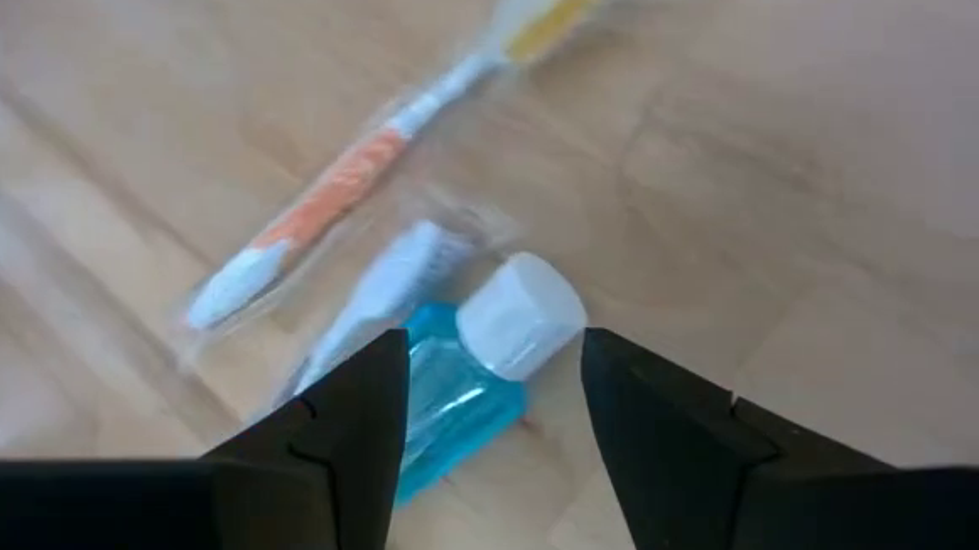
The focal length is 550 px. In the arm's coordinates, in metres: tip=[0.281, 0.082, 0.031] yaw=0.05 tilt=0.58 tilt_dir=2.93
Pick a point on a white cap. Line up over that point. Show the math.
White cap: pixel (524, 312)
Going straight down, the gripper lands at: (541, 317)
Gap right in the image ≈ -0.004 m
Gap up in the image ≈ 0.000 m
Image right, in the arm's axes = (cos(yaw), sin(yaw)) = (cos(0.05), sin(0.05)) = (0.999, 0.050)
Image up, in the arm's axes = (-sin(yaw), cos(yaw)) = (-0.050, 0.999)
Move = gap right * image right + gap up * image up = -0.004 * (0.999, 0.050) + 0.000 * (-0.050, 0.999) = (-0.004, 0.000) m
Goal = tip + move = (0.281, 0.082) + (-0.004, 0.000) = (0.277, 0.082) m
Length of the move = sqrt((-0.004)^2 + 0.000^2) = 0.004 m
Already lined up (within 0.02 m)? 0.004 < 0.02, so yes
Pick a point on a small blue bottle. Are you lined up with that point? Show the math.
Small blue bottle: pixel (485, 343)
Going straight down, the gripper lands at: (541, 317)
Gap right in the image ≈ -0.013 m
Gap up in the image ≈ -0.008 m
Image right, in the arm's axes = (cos(yaw), sin(yaw)) = (cos(0.05), sin(0.05)) = (0.999, 0.050)
Image up, in the arm's axes = (-sin(yaw), cos(yaw)) = (-0.050, 0.999)
Move = gap right * image right + gap up * image up = -0.013 * (0.999, 0.050) + (-0.008) * (-0.050, 0.999) = (-0.013, -0.009) m
Goal = tip + move = (0.281, 0.082) + (-0.013, -0.009) = (0.268, 0.073) m
Length of the move = sqrt((-0.013)^2 + (-0.009)^2) = 0.016 m
Lined up (within 0.02 m)? 0.016 < 0.02, so yes
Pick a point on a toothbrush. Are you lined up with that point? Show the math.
Toothbrush: pixel (546, 7)
Going straight down, the gripper lands at: (541, 317)
Gap right in the image ≈ -0.006 m
Gap up in the image ≈ 0.070 m
Image right, in the arm's axes = (cos(yaw), sin(yaw)) = (cos(0.05), sin(0.05)) = (0.999, 0.050)
Image up, in the arm's axes = (-sin(yaw), cos(yaw)) = (-0.050, 0.999)
Move = gap right * image right + gap up * image up = -0.006 * (0.999, 0.050) + 0.070 * (-0.050, 0.999) = (-0.009, 0.070) m
Goal = tip + move = (0.281, 0.082) + (-0.009, 0.070) = (0.272, 0.152) m
Length of the move = sqrt((-0.009)^2 + 0.070^2) = 0.071 m
Lined up (within 0.02 m)? 0.071 >= 0.02, so no
